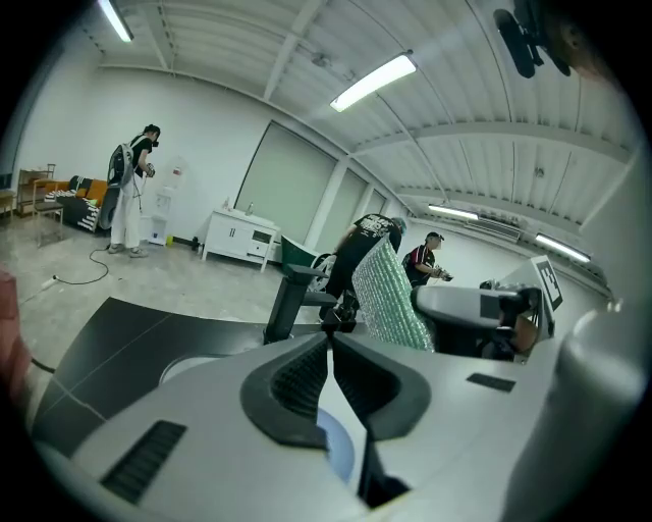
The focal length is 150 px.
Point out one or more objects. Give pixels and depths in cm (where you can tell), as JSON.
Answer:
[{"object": "scrubber", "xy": [390, 296], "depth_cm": 12.9}, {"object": "plate", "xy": [337, 445]}]

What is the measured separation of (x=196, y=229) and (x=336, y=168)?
9.249 ft

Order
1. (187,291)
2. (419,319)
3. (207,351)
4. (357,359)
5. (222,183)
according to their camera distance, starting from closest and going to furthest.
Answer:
1. (357,359)
2. (419,319)
3. (207,351)
4. (187,291)
5. (222,183)

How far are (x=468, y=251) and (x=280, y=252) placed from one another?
4579mm

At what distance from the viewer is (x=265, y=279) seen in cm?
217.3

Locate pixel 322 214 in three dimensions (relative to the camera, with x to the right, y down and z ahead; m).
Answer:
(-0.077, -0.900, 3.050)

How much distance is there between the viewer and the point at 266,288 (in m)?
1.988

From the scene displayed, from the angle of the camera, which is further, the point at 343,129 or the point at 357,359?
the point at 343,129

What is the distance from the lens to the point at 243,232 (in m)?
2.040

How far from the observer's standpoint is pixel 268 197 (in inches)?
99.96

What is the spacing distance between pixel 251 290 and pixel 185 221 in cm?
159.2

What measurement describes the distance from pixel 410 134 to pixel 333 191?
5.821 feet

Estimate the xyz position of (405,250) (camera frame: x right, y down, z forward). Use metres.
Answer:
(2.538, -0.274, 4.577)

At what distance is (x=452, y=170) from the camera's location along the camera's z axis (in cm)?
192.4

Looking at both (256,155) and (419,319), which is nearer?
(419,319)

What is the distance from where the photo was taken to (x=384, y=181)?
3.279 meters

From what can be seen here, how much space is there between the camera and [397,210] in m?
4.022

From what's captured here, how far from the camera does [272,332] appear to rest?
29.8cm
